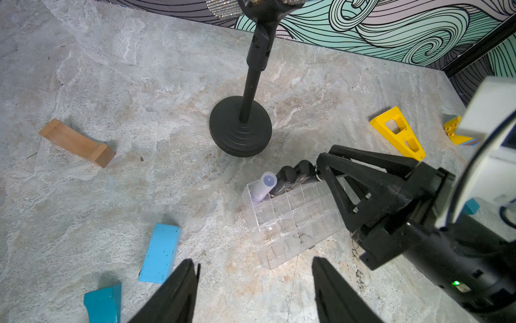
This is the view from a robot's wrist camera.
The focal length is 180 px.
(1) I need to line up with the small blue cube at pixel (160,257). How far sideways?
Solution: Looks like 10.7cm left.
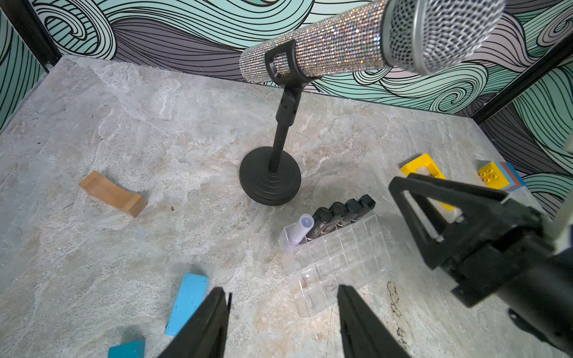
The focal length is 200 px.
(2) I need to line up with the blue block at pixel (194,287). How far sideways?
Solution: Looks like 10.2cm left.
